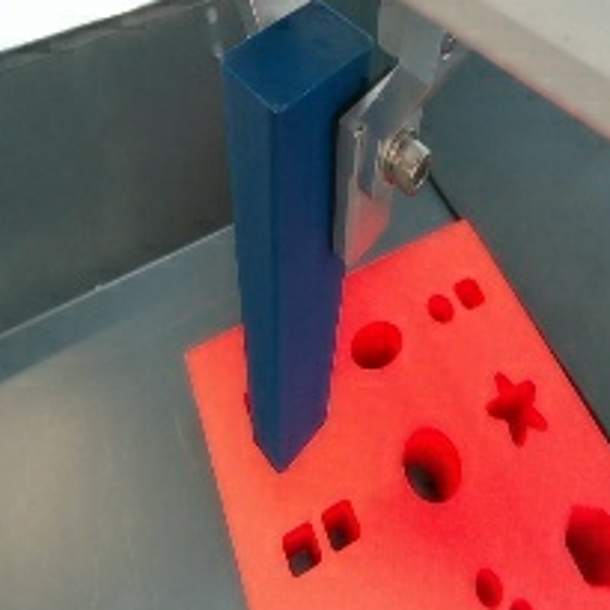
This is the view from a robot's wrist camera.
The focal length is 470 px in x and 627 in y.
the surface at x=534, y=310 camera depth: 382 mm
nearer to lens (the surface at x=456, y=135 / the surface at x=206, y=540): The surface at x=206, y=540
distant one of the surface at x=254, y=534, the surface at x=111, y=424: The surface at x=111, y=424
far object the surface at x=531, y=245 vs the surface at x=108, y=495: The surface at x=531, y=245
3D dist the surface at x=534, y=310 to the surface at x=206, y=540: 288 mm
